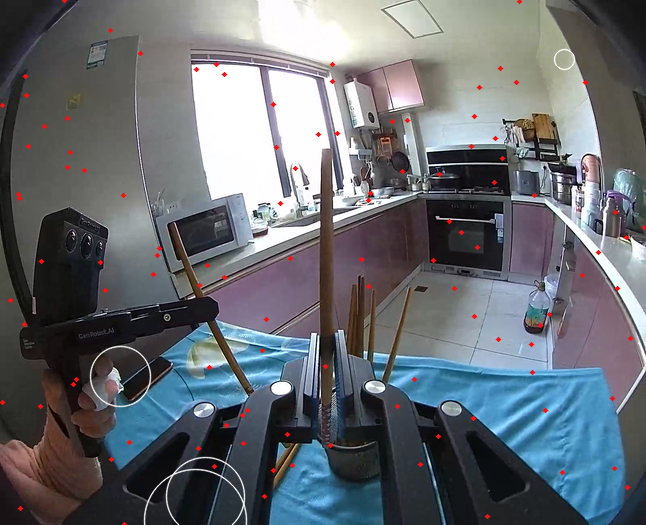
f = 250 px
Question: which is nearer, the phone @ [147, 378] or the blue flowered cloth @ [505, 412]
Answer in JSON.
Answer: {"estimate": "blue flowered cloth"}

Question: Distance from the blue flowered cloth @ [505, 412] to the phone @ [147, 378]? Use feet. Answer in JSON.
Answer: {"estimate_ft": 2.3}

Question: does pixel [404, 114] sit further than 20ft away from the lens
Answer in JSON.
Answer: {"estimate": false}

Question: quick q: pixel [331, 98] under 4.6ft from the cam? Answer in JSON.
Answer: {"estimate": false}

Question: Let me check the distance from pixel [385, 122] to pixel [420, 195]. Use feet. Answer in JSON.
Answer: {"estimate_ft": 3.7}

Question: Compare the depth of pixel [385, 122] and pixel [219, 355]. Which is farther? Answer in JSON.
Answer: {"estimate": "pixel [385, 122]"}

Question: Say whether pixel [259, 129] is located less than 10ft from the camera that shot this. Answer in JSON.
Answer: {"estimate": true}

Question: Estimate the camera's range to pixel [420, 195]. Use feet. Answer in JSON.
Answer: {"estimate_ft": 7.0}

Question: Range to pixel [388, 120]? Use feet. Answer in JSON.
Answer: {"estimate_ft": 7.9}

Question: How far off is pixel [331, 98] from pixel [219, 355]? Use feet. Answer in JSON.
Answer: {"estimate_ft": 8.4}

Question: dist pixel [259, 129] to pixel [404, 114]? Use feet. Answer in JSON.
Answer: {"estimate_ft": 5.6}

